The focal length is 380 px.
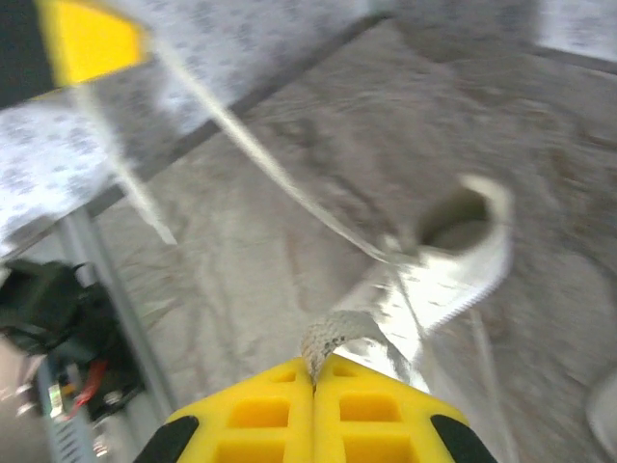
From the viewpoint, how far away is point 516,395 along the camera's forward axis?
1.061 feet

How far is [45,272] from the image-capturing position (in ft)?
1.29

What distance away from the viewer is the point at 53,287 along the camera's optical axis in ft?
1.28

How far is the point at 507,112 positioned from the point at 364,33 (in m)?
0.39

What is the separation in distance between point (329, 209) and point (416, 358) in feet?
0.74

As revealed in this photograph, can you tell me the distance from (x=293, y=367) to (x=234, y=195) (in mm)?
521

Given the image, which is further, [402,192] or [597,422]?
[402,192]

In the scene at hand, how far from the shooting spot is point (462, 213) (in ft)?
1.21

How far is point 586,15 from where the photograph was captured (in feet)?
1.73

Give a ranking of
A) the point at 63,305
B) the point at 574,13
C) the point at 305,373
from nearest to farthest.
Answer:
the point at 305,373 → the point at 63,305 → the point at 574,13

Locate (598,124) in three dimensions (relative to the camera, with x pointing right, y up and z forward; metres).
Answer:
(0.367, 0.136, 0.474)

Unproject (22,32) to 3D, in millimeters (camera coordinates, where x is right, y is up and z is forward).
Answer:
(-116, 81, 151)

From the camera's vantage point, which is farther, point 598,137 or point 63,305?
point 598,137

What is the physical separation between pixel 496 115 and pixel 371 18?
0.46 m

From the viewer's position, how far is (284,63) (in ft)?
2.57

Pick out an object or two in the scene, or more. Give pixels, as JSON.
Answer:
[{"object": "strand", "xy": [333, 334]}]

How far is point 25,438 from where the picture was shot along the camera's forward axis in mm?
431

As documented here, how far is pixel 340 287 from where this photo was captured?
0.44 metres
